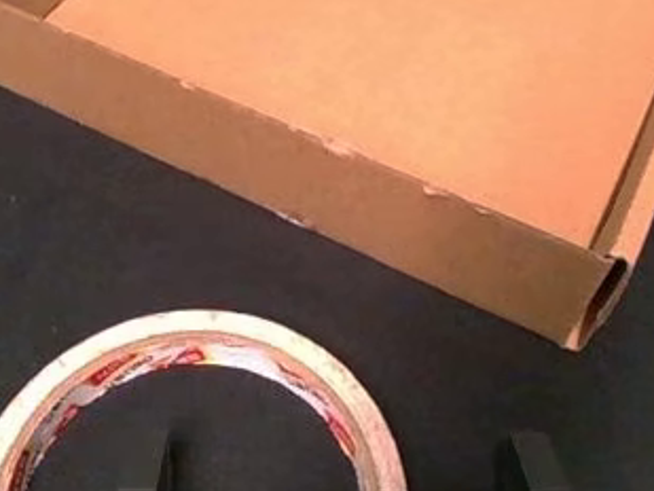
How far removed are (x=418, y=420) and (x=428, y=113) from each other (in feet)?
0.33

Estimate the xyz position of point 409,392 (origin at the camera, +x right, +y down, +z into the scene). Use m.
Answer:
(0.020, 0.035, 0.202)

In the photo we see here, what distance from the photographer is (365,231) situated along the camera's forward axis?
21.5 cm

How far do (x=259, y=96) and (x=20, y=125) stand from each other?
0.07 meters

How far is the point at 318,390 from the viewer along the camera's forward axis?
19.6cm

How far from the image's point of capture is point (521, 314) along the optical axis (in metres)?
0.21

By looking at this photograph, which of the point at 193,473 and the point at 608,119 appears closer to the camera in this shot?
the point at 193,473

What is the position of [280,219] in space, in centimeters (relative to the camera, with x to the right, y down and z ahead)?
(-1.3, -0.7, 23.0)

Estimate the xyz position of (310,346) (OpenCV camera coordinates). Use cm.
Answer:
(-0.4, 2.4, 20.0)

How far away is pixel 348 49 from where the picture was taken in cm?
26.9

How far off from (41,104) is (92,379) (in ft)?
0.32

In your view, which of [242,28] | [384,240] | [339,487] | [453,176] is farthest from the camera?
[242,28]

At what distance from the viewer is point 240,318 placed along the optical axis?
0.670 ft

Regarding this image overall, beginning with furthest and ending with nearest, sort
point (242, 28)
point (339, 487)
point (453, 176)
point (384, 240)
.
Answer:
1. point (242, 28)
2. point (453, 176)
3. point (384, 240)
4. point (339, 487)

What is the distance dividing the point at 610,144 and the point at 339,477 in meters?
0.13

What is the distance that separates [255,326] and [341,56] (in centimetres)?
10.6

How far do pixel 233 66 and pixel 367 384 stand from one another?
0.12 metres

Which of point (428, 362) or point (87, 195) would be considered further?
point (87, 195)

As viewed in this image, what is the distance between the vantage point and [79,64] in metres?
0.22

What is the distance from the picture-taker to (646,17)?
0.28 m

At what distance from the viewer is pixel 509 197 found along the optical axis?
237mm

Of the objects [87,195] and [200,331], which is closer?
[200,331]

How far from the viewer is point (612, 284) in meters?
0.18
